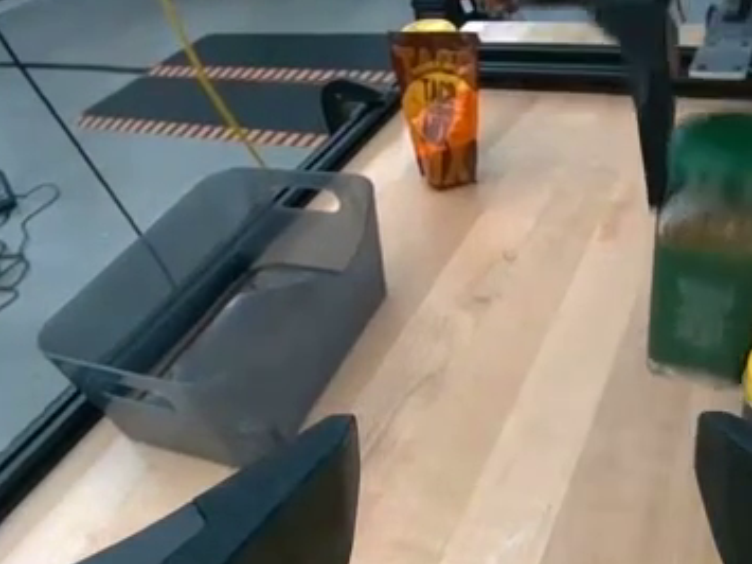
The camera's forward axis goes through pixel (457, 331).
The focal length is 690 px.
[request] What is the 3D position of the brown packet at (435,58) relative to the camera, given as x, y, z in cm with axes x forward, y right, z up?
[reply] (54.0, -1.7, 21.5)
